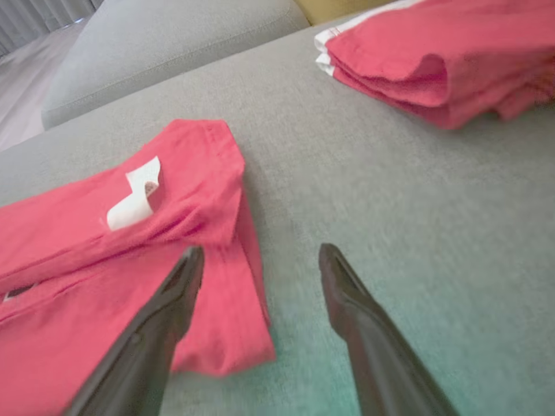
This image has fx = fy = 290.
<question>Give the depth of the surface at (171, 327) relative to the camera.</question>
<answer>about 75 mm</answer>
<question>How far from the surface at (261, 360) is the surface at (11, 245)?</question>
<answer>about 186 mm</answer>
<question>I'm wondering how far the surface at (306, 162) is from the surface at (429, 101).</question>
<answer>about 74 mm</answer>
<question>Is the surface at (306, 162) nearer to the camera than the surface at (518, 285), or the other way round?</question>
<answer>the surface at (518, 285)</answer>
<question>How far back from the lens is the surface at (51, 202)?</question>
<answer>about 197 mm</answer>
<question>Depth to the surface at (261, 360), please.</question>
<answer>about 117 mm</answer>
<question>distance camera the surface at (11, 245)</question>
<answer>about 173 mm</answer>
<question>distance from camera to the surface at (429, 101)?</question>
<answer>about 164 mm</answer>
